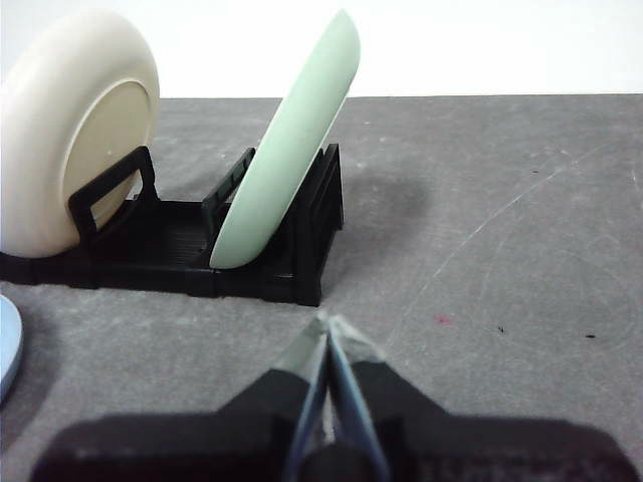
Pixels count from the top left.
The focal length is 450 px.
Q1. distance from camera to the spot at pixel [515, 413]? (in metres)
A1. 0.242 m

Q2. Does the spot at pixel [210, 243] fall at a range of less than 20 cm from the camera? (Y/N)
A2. N

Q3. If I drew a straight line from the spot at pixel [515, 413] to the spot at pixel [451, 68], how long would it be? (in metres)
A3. 0.594 m

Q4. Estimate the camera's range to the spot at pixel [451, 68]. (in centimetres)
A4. 70.7 cm

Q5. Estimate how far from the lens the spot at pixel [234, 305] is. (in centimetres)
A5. 33.2 cm

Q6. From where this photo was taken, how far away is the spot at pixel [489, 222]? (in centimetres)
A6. 40.1 cm

